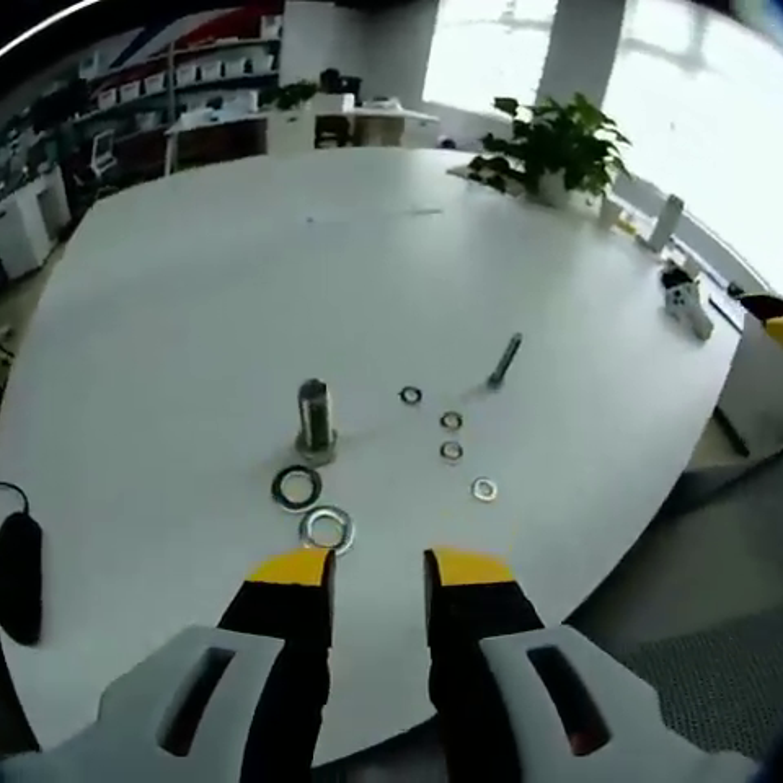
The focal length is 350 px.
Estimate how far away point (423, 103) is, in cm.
287.7
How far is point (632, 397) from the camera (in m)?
0.320
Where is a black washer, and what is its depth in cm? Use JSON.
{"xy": [289, 472], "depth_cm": 23.7}
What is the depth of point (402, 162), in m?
0.825
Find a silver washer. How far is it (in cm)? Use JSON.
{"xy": [325, 513], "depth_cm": 22.1}
